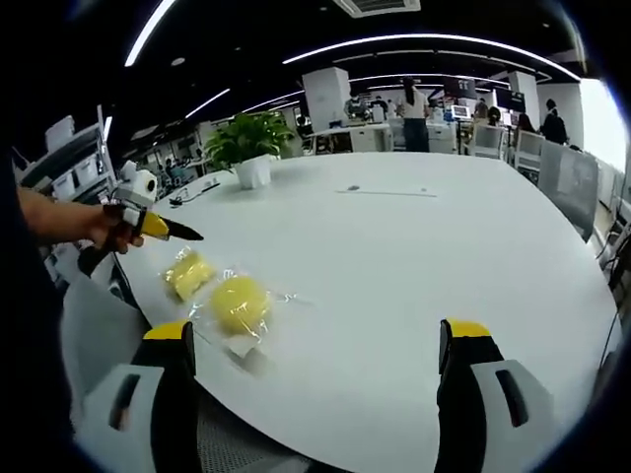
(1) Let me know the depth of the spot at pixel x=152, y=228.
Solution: 260mm
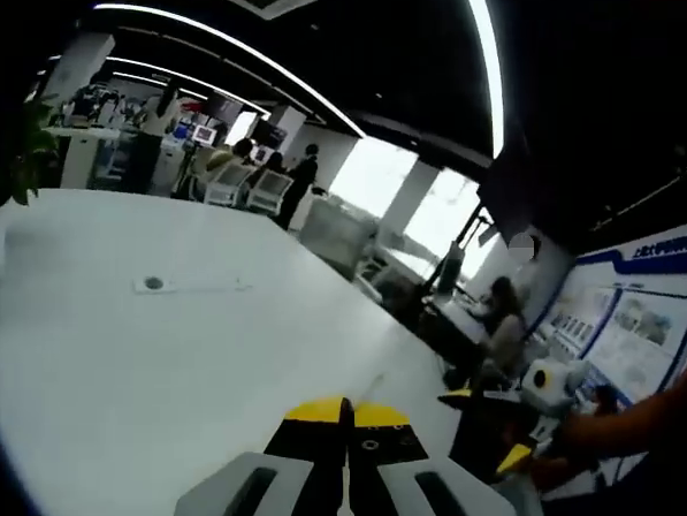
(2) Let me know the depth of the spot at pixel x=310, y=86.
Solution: 3435mm
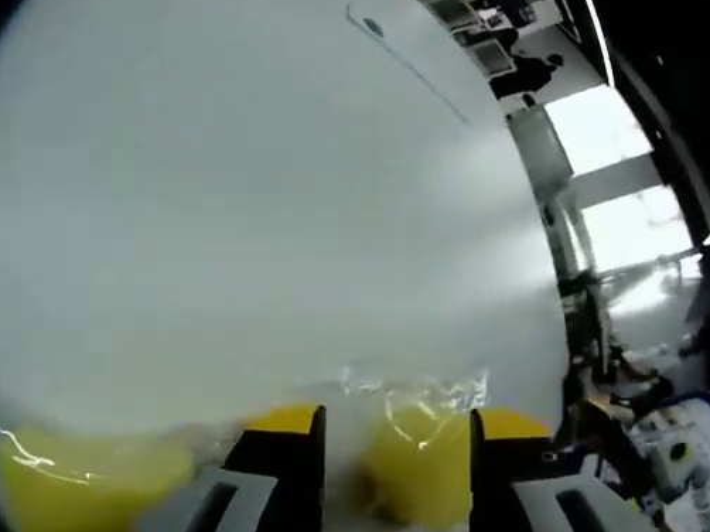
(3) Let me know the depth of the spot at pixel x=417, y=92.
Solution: 336mm
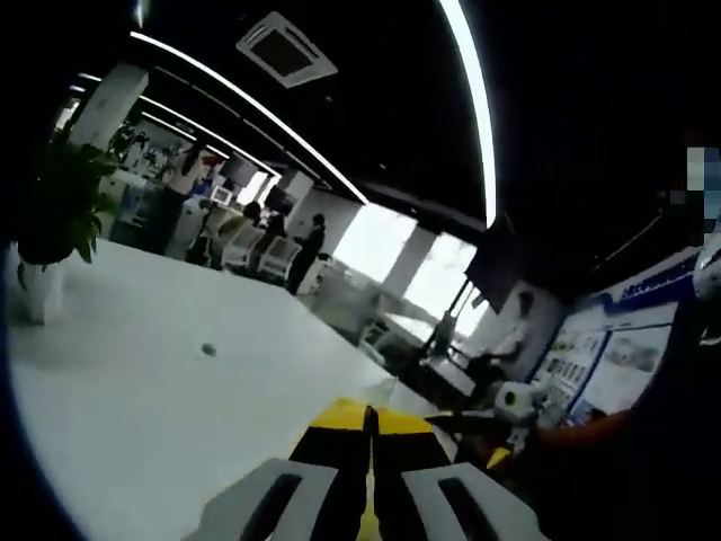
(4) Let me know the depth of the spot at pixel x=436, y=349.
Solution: 1125mm
